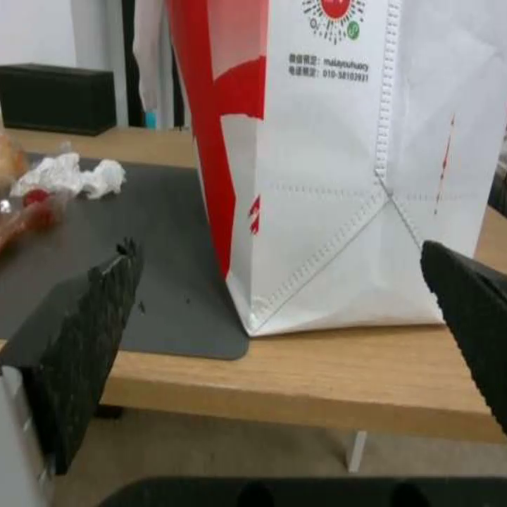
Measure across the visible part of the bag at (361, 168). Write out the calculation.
Actual size ~ 24.7 cm
Endpoints: (199, 168), (494, 168)
Size in pixels = 494 - 199 = 295 px
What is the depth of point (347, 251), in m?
0.271
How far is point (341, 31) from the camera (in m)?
0.236
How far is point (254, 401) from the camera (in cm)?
25.0
